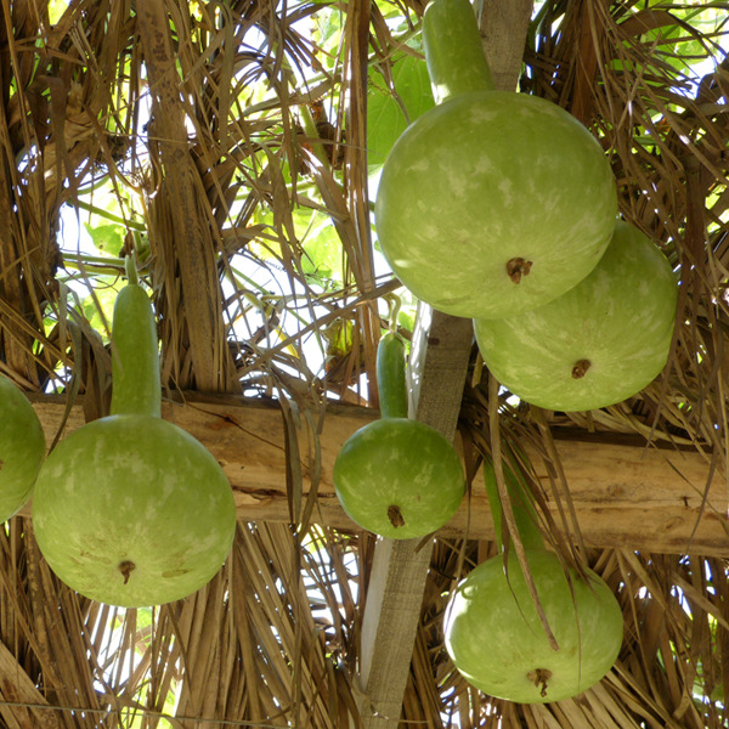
How much distance separates the camera from the wooden beam at (x=410, y=557)? No need to be exact. -> 1.5 metres
Please compute the straight-line distance between the wooden beam at (x=410, y=557) and the gourd neck at (x=135, y=351). No need to be exact. -> 0.4 metres
Estimate how far from the lens the gourd neck at (x=135, y=351) is. No need to be exact. -> 1.3 metres
Determine whether the wooden beam at (x=410, y=557) is narrower than 0.04 metres. -> Nope
